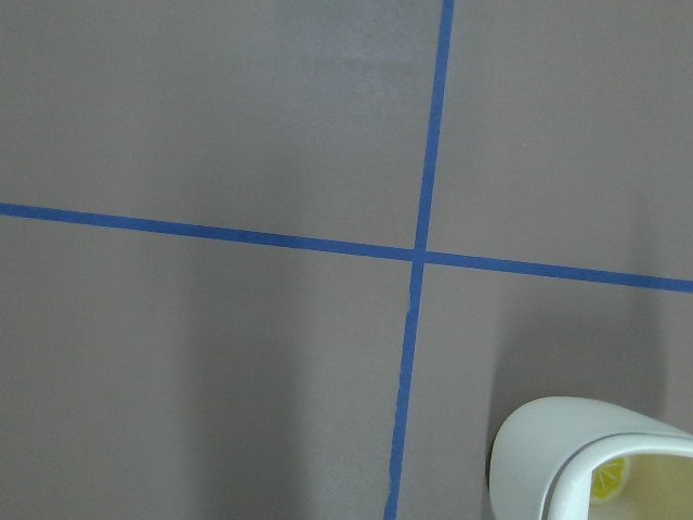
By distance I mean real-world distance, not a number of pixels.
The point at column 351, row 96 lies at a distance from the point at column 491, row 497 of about 343 millimeters.
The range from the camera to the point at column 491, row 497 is 392 millimeters.
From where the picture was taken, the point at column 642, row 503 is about 385 millimeters away.
